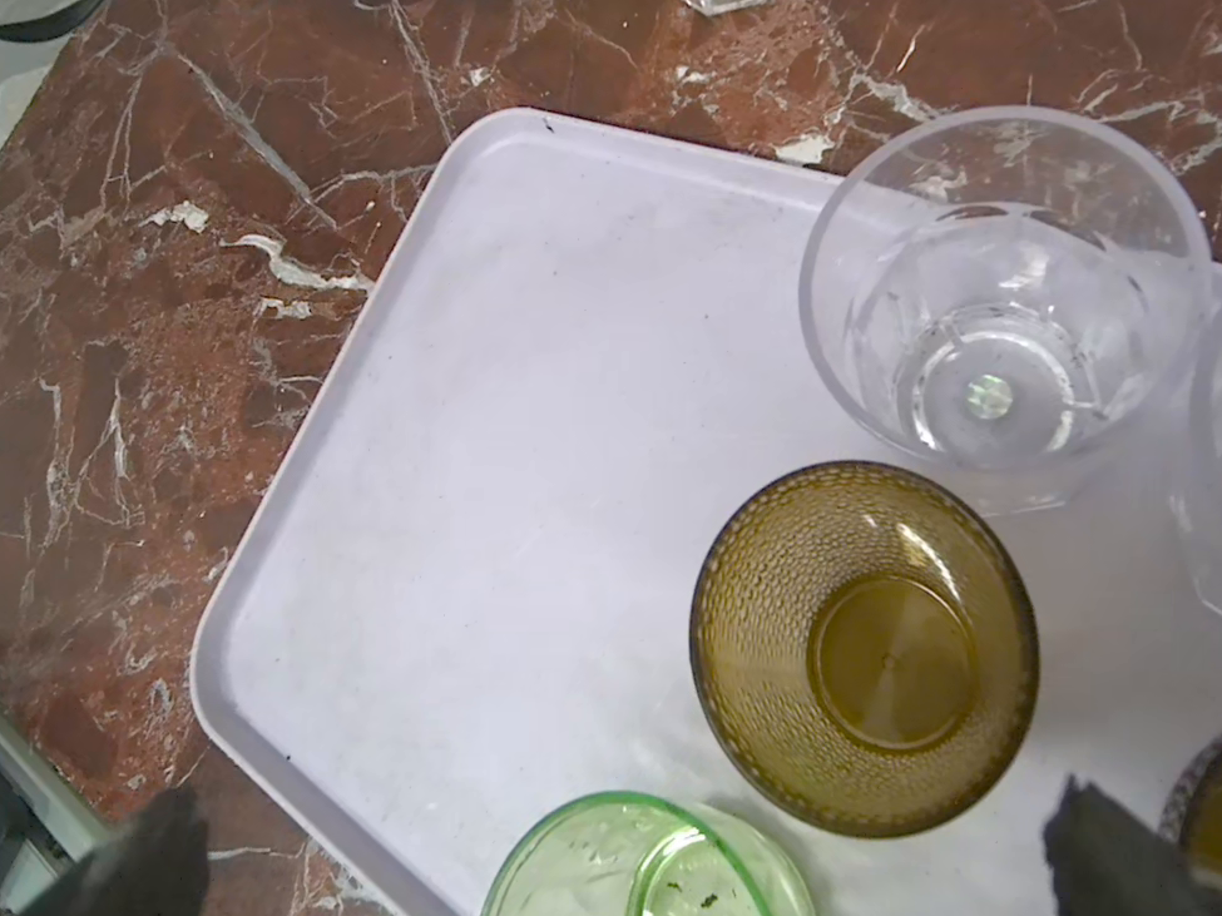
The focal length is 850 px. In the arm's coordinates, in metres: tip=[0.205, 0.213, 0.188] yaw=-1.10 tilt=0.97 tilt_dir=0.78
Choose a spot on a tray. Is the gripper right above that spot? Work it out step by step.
Tray: at (569, 390)
Spot straight below the gripper: (803, 804)
Gap right in the picture ~ -0.093 m
Gap up in the picture ~ 0.132 m
Picture right, in the arm's axes = (cos(yaw), sin(yaw)) = (cos(-1.10), sin(-1.10)) = (0.454, -0.891)
Picture up, in the arm's axes = (-sin(yaw), cos(yaw)) = (0.891, 0.454)
Move = gap right * picture right + gap up * picture up = -0.093 * (0.454, -0.891) + 0.132 * (0.891, 0.454) = (0.075, 0.143) m
Target = tip + move = (0.205, 0.213) + (0.075, 0.143) = (0.280, 0.356) m
Distance to move = sqrt(0.075**2 + 0.143**2) = 0.161 m
Lined up (within 0.02 m)? 0.161 >= 0.02, so no
